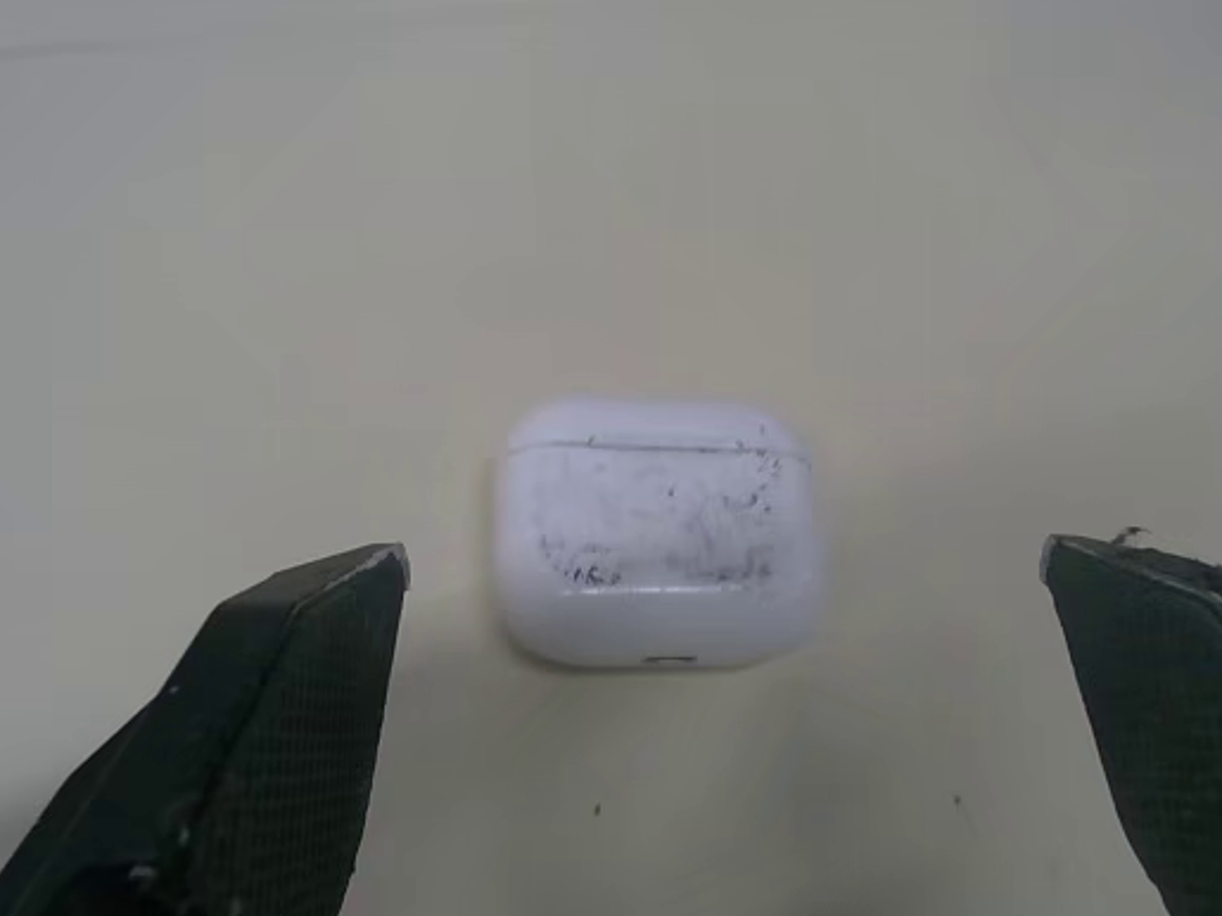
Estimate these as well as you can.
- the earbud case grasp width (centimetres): 4.9
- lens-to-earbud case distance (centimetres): 13.6
